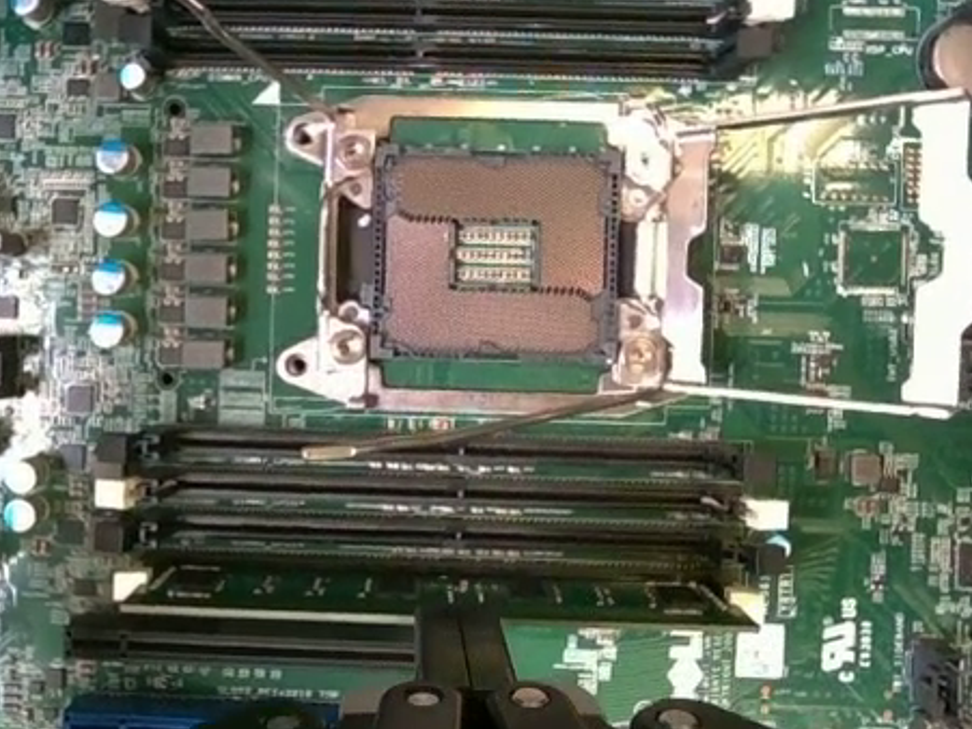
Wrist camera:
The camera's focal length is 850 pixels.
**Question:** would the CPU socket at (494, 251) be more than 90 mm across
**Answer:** no

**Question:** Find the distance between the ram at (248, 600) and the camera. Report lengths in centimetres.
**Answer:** approximately 18 cm

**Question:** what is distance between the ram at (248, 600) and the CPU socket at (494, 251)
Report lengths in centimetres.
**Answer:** approximately 10 cm

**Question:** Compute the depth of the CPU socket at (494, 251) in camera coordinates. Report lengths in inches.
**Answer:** approximately 8 in

